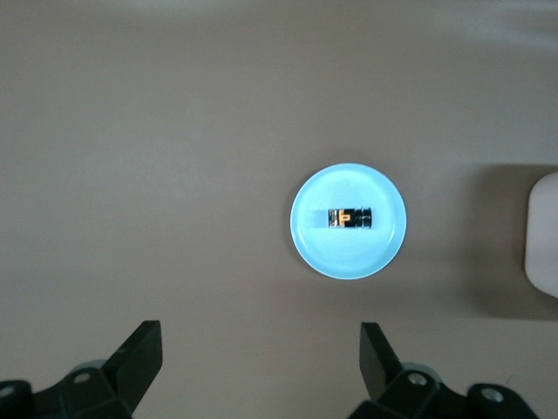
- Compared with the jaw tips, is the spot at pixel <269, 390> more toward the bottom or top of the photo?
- The spot at pixel <269, 390> is nearer the bottom of the photo than the jaw tips.
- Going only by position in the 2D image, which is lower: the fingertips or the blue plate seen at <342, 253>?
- In the 2D image, the fingertips appear lower than the blue plate seen at <342, 253>.
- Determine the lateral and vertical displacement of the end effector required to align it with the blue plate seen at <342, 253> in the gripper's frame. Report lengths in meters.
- Aligning the claw with the blue plate seen at <342, 253> in the tool frame takes 0.109 meters right and 0.039 meters down.
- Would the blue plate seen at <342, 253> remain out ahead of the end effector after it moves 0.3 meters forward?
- yes
